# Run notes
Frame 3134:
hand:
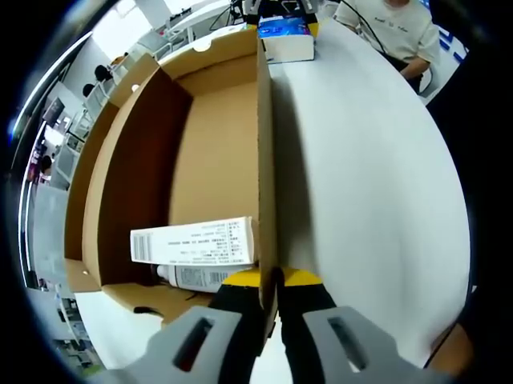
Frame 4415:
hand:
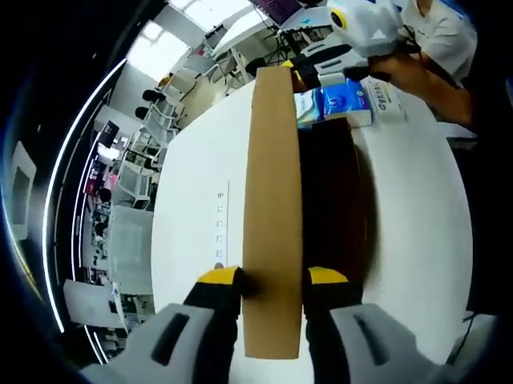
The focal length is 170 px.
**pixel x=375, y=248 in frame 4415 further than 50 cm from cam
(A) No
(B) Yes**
A

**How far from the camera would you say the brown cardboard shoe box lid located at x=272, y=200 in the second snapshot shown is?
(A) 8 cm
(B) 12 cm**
B

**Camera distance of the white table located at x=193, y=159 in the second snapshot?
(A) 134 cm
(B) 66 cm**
B

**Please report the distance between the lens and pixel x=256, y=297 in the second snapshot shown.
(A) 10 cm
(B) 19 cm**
A

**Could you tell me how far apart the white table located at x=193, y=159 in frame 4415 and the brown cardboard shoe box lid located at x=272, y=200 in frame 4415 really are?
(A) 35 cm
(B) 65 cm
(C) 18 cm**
B

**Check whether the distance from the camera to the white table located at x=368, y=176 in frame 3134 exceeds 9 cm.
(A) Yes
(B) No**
A

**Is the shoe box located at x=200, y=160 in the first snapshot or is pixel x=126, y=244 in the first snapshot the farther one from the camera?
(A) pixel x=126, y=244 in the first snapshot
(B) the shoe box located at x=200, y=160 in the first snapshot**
B

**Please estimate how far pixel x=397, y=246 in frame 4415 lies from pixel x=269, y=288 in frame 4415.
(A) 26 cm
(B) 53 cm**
A

